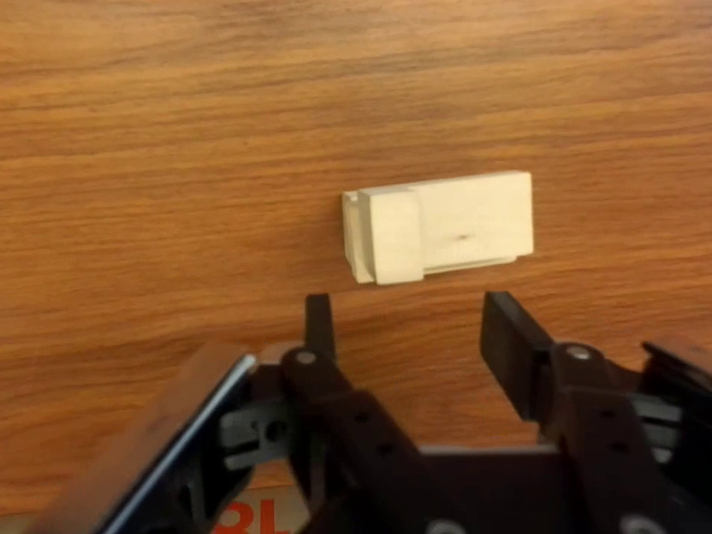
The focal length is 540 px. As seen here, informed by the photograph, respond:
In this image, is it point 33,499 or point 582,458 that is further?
point 33,499

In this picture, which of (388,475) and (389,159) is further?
(389,159)

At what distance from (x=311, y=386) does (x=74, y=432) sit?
0.20m

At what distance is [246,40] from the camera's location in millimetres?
229

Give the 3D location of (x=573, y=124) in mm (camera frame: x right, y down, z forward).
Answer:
(99, -65, 254)

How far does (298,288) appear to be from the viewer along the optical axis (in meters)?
0.26

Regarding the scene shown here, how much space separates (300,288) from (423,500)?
183 mm

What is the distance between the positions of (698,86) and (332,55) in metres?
0.17

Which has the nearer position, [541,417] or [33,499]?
[541,417]

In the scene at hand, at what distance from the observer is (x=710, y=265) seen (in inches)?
10.93

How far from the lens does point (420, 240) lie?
211 millimetres

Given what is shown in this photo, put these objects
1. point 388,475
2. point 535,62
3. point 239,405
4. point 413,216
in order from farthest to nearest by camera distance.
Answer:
point 535,62, point 413,216, point 239,405, point 388,475

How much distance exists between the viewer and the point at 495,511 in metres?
0.08

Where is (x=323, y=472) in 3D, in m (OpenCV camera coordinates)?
(-0.006, 0.039, 0.103)

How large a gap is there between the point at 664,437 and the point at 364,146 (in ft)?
0.56

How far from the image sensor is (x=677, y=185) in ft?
0.88

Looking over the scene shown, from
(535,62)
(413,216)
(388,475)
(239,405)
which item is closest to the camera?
(388,475)

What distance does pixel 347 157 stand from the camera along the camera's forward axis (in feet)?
0.80

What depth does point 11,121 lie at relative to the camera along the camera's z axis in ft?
0.73

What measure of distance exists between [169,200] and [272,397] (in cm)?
15.4

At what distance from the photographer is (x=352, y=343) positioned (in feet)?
0.86

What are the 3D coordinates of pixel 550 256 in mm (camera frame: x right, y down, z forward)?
(93, -5, 267)

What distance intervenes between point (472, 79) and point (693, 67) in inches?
4.00
